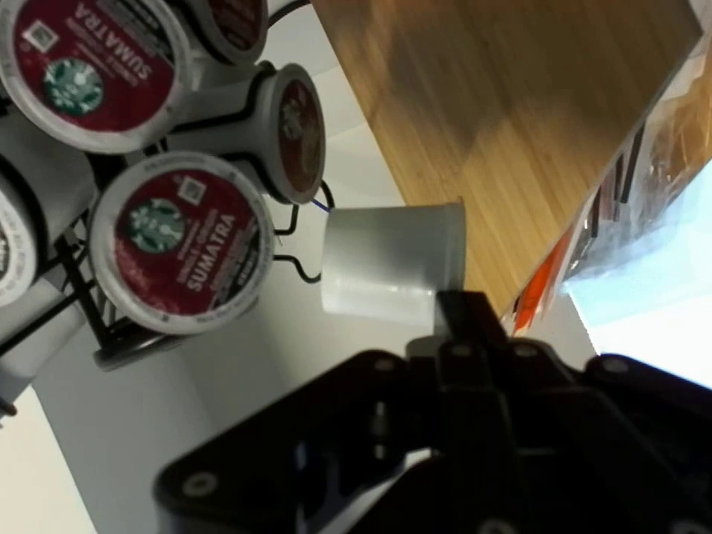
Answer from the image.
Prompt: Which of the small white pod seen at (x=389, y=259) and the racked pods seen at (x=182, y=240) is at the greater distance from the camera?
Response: The small white pod

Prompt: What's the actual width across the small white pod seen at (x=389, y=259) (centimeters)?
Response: 4.7 centimeters

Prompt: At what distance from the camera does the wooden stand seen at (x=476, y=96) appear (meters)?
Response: 0.263 meters

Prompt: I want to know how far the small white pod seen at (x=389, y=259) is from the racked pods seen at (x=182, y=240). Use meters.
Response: 0.065 meters

